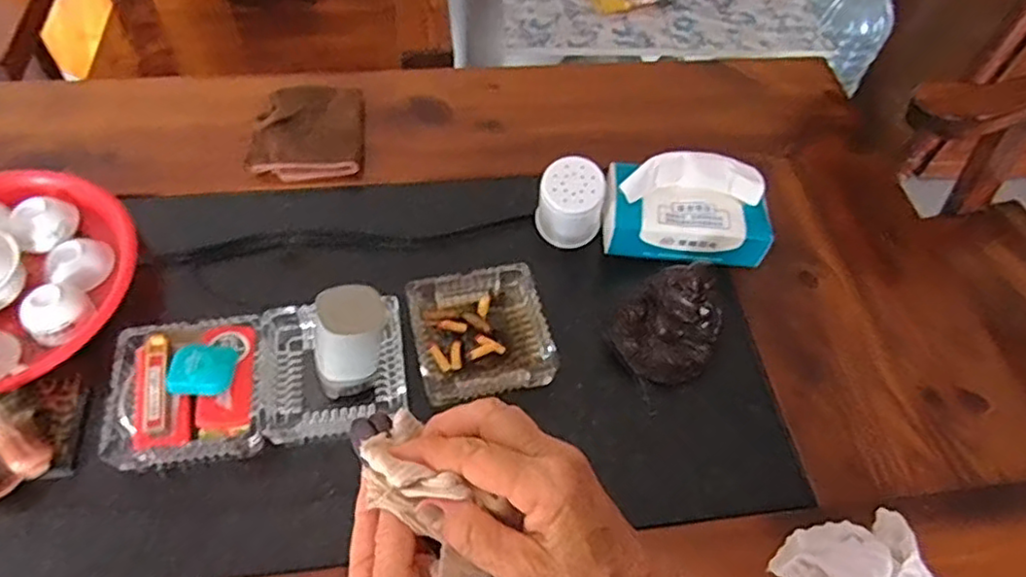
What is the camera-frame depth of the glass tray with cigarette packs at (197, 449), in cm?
56.6
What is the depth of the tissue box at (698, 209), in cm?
67.9
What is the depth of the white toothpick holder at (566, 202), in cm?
68.1
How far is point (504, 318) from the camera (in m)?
0.609
